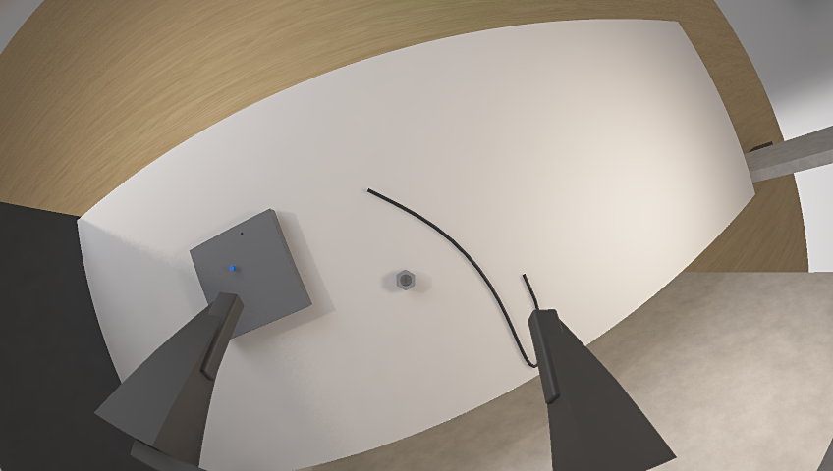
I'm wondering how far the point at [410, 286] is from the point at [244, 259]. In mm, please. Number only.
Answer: 241
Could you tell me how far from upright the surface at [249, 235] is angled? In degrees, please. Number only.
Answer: 90
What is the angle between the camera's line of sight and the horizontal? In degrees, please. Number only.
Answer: 83
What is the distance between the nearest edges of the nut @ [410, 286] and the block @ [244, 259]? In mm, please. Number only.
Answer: 124
